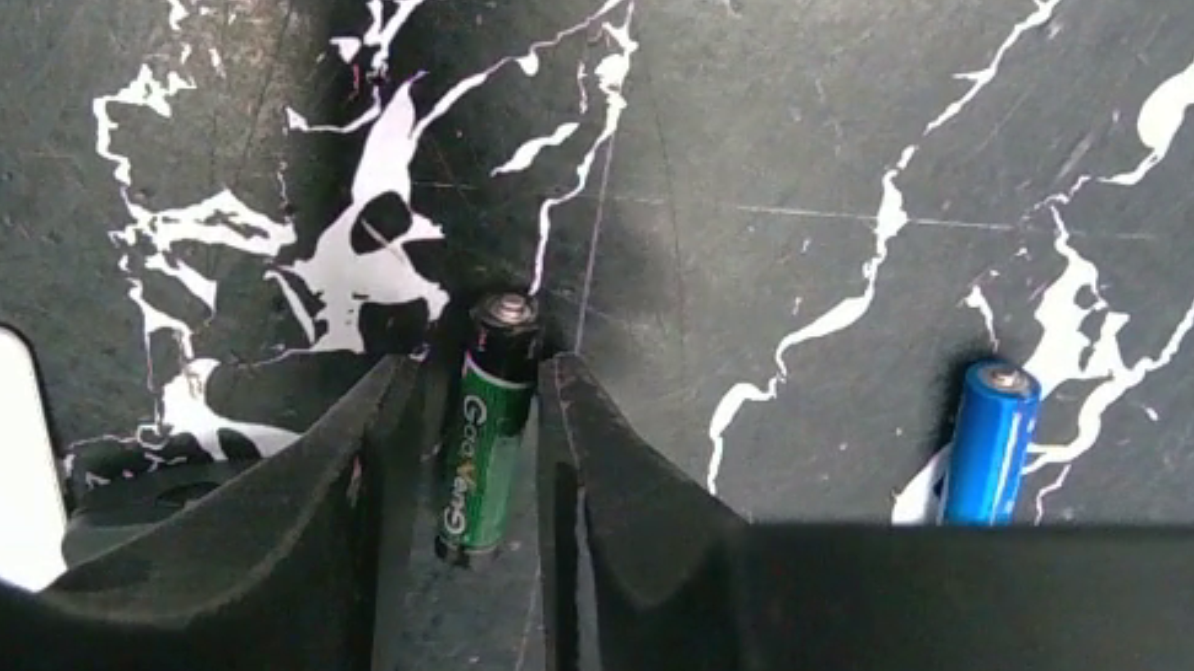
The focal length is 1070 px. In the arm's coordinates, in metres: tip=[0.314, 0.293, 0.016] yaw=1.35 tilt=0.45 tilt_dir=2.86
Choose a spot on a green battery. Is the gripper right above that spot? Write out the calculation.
Green battery: pixel (485, 419)
Going straight down, the gripper lands at: (471, 377)
Error right in the image ≈ 0.002 m
Error up in the image ≈ -0.005 m
Image right, in the arm's axes = (cos(yaw), sin(yaw)) = (cos(1.35), sin(1.35)) = (0.219, 0.976)
Image up, in the arm's axes = (-sin(yaw), cos(yaw)) = (-0.976, 0.219)
Move = error right × image right + error up × image up = 0.002 × (0.219, 0.976) + (-0.005) × (-0.976, 0.219) = (0.005, 0.001) m
Target = tip + move = (0.314, 0.293) + (0.005, 0.001) = (0.319, 0.294) m
Length of the move = √(0.005² + 0.001²) = 0.005 m
Lined up (within 0.02 m)? 0.005 < 0.02, so yes
